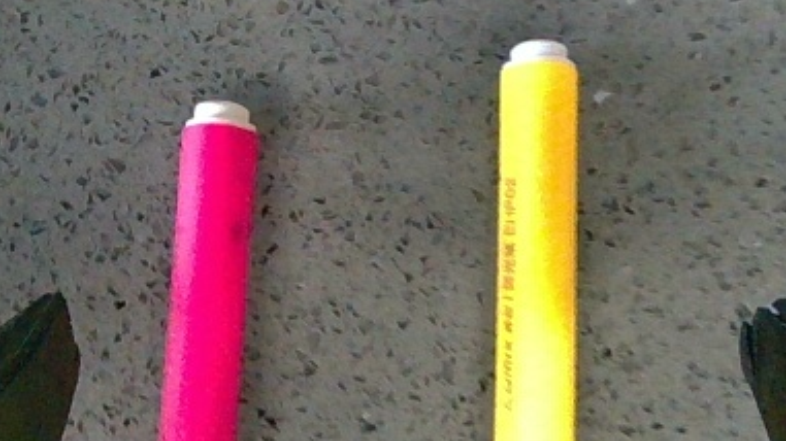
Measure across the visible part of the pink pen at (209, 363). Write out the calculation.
Physical size ≈ 1.4 cm
Endpoints: (165, 360), (239, 365)
Size in the image = √((239 − 165)² + (365 − 360)²) = 74 px
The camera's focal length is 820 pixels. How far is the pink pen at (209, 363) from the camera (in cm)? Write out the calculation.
Distance = focal length × physical size / size in the image = 820 × 1.4 / 74 = 15.5 cm
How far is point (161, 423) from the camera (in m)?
0.15
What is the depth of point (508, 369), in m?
0.15
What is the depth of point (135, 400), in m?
0.17
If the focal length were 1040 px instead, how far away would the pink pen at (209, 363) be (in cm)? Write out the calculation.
Distance = focal length × physical size / size in the image = 1040 × 1.4 / 74 = 19.7 cm
